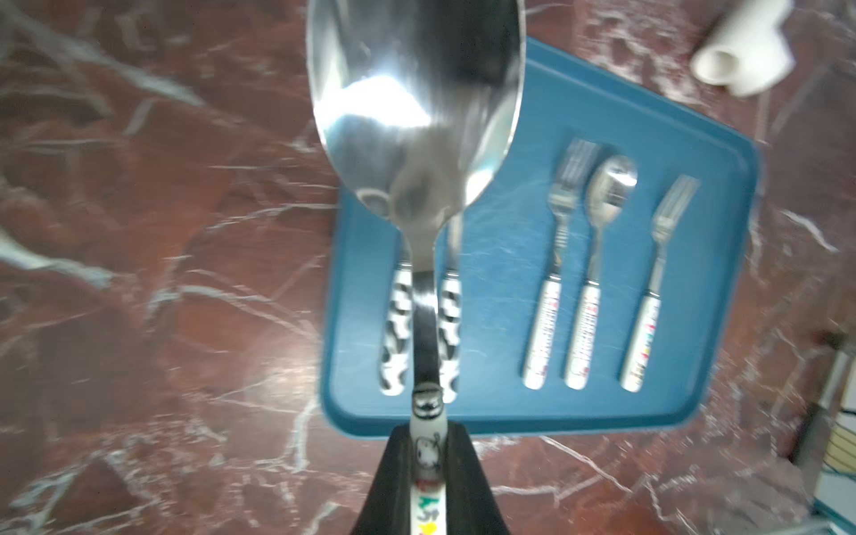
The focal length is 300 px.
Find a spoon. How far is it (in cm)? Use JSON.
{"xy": [611, 186], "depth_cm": 22.8}
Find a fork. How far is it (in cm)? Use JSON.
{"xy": [676, 201], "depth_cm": 26.6}
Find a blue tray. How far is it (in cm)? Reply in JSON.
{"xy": [578, 101], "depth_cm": 22.9}
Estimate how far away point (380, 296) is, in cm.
20.4
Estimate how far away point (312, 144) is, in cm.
18.4
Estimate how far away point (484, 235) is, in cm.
21.9
